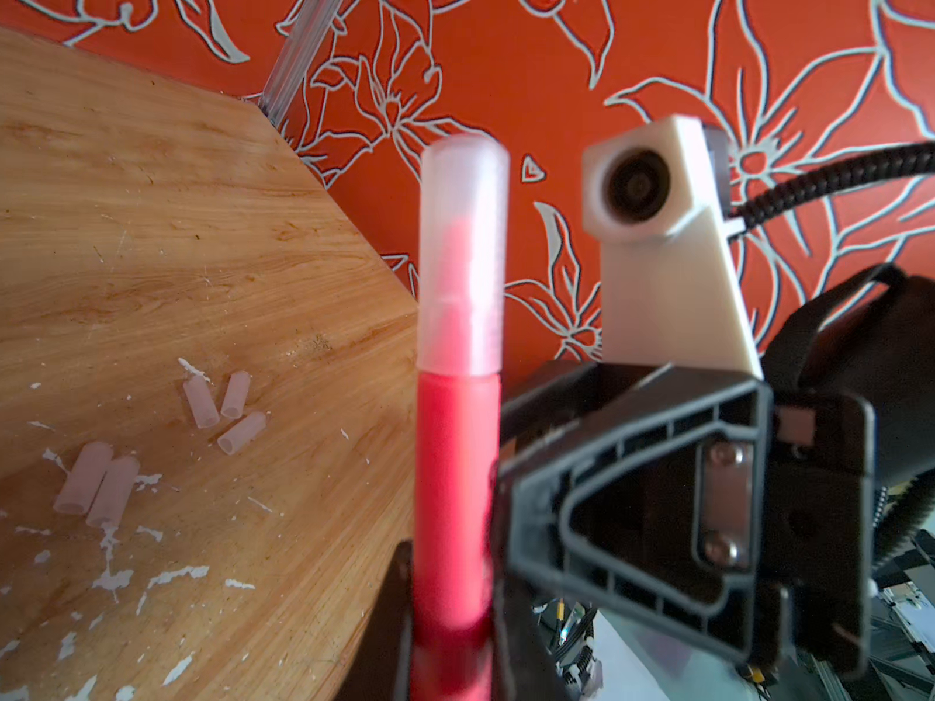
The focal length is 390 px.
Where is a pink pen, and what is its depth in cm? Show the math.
Location: (462, 242)
Edge pixels: (417, 417), (499, 419)
Apparent size = √((499 - 417)² + (419 - 417)²) = 82 px
True size ≈ 1.4 cm
Depth = focal length · true size / apparent size = 390 · 1.4 / 82 = 6.7 cm
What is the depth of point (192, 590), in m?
0.235
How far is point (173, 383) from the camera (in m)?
0.302
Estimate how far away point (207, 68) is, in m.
0.614
